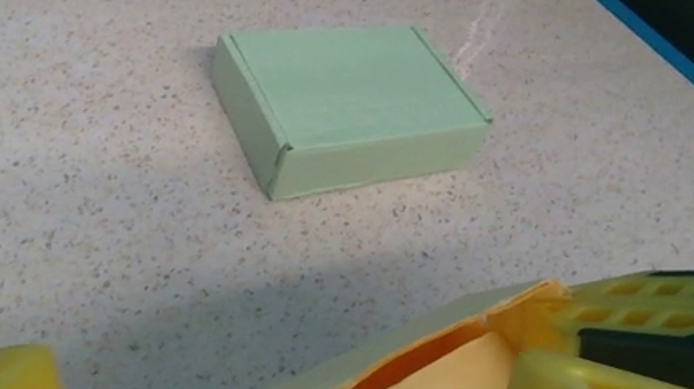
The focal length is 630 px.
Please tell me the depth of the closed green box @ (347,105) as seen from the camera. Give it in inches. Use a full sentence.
The closed green box @ (347,105) sits 14.8 in from the camera.
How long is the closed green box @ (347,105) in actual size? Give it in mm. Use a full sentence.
The maximum extent of the closed green box @ (347,105) is roughly 156 mm.
